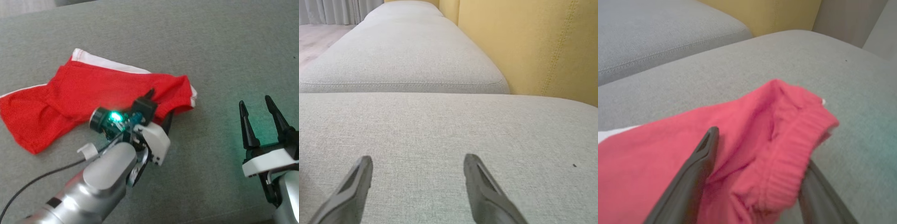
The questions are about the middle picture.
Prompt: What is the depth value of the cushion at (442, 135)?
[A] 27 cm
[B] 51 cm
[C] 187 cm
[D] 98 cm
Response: A

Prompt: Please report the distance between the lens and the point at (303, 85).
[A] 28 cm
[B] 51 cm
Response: B

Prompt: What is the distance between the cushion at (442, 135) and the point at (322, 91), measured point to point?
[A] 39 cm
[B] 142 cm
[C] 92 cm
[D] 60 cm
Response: A

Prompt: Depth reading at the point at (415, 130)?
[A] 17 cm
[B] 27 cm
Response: B

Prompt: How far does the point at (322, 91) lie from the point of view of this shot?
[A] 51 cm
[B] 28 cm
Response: A

